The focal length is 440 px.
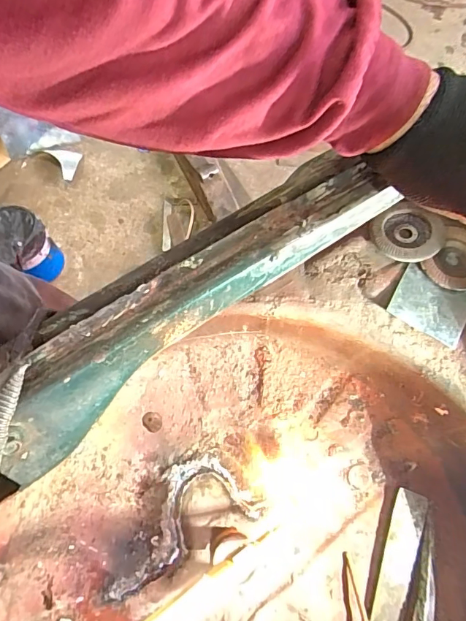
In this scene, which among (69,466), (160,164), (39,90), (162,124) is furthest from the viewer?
(160,164)

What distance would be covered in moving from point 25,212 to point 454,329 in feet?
4.01

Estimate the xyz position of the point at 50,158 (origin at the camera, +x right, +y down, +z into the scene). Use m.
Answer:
(-0.693, -0.574, 1.656)

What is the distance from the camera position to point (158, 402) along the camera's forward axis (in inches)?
24.10

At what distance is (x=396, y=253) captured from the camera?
0.52m

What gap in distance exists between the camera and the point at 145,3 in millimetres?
187

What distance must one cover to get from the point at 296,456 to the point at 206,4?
21.07 inches

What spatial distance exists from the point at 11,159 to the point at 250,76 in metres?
1.74

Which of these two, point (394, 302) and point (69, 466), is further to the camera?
point (69, 466)

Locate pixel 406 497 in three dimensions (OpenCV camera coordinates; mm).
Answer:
(227, 245, 573)

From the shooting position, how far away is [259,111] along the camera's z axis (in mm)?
232

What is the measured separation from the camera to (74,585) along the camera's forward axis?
0.54 m

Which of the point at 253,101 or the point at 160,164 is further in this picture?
the point at 160,164

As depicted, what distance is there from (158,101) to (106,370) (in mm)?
151

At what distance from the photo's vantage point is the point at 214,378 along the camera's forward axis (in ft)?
2.05

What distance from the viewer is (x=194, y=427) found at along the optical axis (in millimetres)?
607

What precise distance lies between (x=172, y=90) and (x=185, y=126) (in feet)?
0.08

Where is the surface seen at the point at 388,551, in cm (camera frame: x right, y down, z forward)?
(19.7, 30.3, 55.1)

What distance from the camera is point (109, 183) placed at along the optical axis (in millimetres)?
1616

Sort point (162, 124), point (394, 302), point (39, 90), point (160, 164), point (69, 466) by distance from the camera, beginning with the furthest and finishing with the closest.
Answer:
1. point (160, 164)
2. point (69, 466)
3. point (394, 302)
4. point (162, 124)
5. point (39, 90)

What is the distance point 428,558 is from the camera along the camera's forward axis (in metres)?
0.54

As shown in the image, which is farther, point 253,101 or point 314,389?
point 314,389

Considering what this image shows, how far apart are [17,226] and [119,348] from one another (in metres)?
1.20
